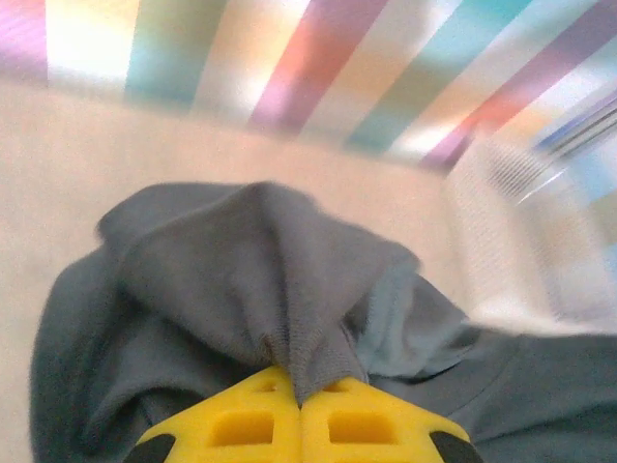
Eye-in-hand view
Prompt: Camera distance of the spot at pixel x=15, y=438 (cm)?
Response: Roughly 31.4 cm.

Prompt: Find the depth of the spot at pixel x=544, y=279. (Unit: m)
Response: Maybe 0.758 m.

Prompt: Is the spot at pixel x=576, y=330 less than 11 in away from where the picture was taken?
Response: No.

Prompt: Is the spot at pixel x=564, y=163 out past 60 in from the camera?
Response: No.

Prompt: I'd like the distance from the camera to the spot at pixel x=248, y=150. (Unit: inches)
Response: Maybe 22.3 in.

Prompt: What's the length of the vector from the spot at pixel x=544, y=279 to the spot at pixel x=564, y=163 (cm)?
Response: About 24.1 cm apart.

